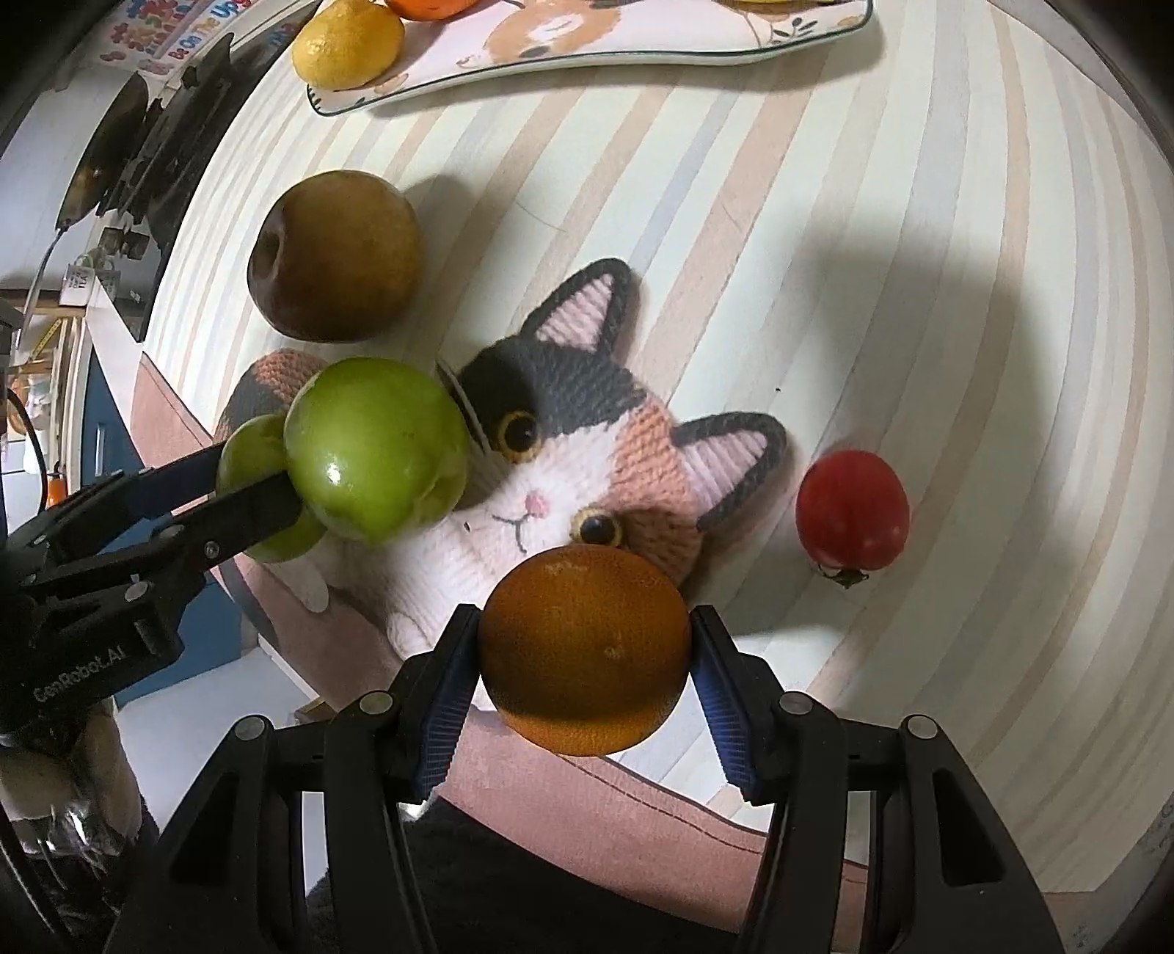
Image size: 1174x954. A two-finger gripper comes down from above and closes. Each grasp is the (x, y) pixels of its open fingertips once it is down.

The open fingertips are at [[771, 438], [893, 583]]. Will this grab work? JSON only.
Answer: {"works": true}

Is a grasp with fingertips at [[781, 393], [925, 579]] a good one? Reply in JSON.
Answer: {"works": true}

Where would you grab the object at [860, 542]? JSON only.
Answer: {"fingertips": [[797, 603], [878, 418]]}

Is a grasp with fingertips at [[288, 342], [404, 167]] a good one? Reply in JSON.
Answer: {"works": true}

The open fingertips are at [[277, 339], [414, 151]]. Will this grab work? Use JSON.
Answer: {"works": true}

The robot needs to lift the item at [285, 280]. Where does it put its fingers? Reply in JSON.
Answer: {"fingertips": [[300, 370], [407, 155]]}

